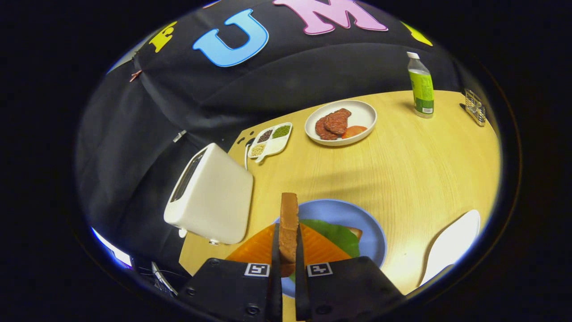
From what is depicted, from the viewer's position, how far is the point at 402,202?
0.581 ft

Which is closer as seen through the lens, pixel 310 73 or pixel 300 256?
pixel 300 256

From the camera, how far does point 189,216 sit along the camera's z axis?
0.182 metres

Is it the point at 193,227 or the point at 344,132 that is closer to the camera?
the point at 193,227

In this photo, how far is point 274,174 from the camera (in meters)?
0.374

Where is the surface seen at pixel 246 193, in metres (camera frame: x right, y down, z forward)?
(-0.101, 0.072, 0.324)

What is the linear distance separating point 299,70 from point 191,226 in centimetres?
61.8

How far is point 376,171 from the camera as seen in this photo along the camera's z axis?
24.0 cm

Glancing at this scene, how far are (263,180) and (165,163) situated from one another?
0.687 m

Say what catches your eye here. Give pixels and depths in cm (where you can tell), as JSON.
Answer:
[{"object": "green-labelled bottle", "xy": [421, 86]}, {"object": "leafy greens", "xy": [335, 233]}, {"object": "white round plate", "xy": [364, 117], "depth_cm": 34.6}, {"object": "white dish", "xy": [451, 244]}, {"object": "small white divided tray", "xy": [270, 142], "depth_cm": 46.2}, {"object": "wooden desk", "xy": [402, 170], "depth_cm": 21.0}]

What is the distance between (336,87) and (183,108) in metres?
0.846

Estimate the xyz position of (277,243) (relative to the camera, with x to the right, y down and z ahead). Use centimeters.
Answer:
(-1.1, 7.2, 10.5)

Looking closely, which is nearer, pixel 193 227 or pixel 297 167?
pixel 193 227

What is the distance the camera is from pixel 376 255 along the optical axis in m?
0.138

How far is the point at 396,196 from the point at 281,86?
22.70 inches

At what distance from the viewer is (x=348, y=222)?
0.652ft

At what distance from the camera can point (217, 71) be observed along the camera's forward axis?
456mm

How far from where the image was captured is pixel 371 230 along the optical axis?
0.171 m
